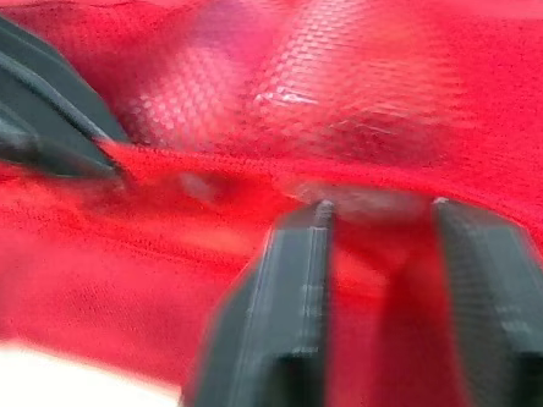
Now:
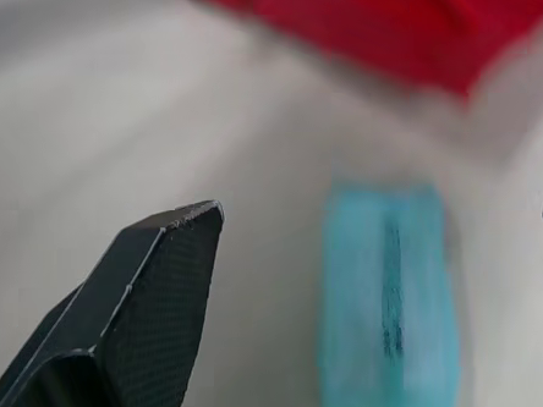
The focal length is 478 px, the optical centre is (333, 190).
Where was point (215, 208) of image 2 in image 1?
on the gripper
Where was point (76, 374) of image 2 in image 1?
on the gripper
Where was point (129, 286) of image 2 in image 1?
on the gripper
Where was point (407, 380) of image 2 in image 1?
out of view
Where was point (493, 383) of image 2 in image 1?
out of view
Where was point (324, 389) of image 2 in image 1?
out of view
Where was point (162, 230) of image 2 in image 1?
on the gripper
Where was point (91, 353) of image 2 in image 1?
on the gripper
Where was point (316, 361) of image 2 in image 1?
out of view
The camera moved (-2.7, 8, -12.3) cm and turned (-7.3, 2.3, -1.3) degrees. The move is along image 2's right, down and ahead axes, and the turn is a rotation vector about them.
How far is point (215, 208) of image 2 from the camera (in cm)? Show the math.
Match in image 1: it moves with the camera, so can't triangulate
Estimated depth ≈ 9.8 cm
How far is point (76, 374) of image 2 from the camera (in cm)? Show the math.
Match in image 1: it moves with the camera, so can't triangulate
Estimated depth ≈ 5.6 cm
